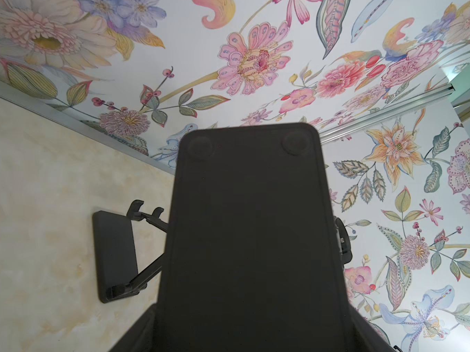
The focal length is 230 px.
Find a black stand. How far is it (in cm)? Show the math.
Location: (118, 284)
Endpoints: (128, 208), (136, 294)
Span in the image = √((136 − 128)² + (294 − 208)²) = 86 px
True span ≈ 11.3 cm
Depth = focal length × true span ÷ span in the image = 230 × 11.3 ÷ 86 = 30.2 cm
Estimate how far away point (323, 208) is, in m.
0.09
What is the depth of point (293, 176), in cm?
9.3
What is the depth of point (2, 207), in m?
0.22
